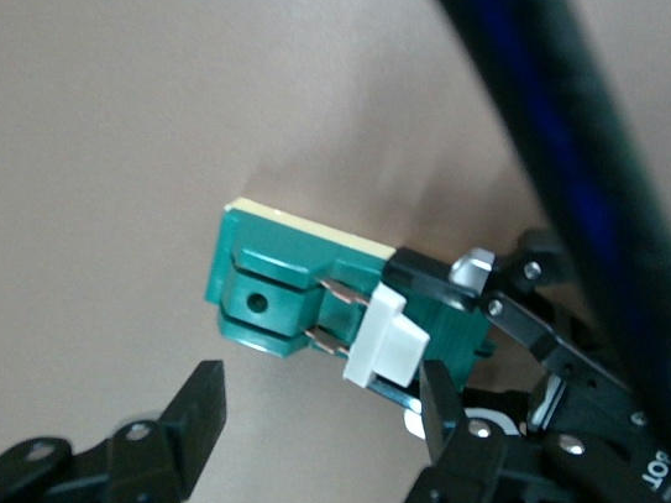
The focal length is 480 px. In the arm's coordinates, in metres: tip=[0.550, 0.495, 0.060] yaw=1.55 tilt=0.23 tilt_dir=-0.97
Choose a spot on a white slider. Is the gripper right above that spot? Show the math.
White slider: at (387, 335)
Spot straight below the gripper: (336, 349)
Gap right in the picture ≈ 0.021 m
Gap up in the picture ≈ 0.011 m
Picture right, in the arm's axes = (cos(yaw), sin(yaw)) = (cos(1.55), sin(1.55)) = (0.021, 1.000)
Picture up, in the arm's axes = (-sin(yaw), cos(yaw)) = (-1.000, 0.021)
Move = gap right · picture right + gap up · picture up = 0.021 · (0.021, 1.000) + 0.011 · (-1.000, 0.021) = (-0.011, 0.021) m
Goal = tip + move = (0.550, 0.495) + (-0.011, 0.021) = (0.539, 0.516) m
Distance to move = √((-0.011)² + 0.021²) = 0.024 m
Lined up (within 0.02 m)? 0.024 ≥ 0.02, so no
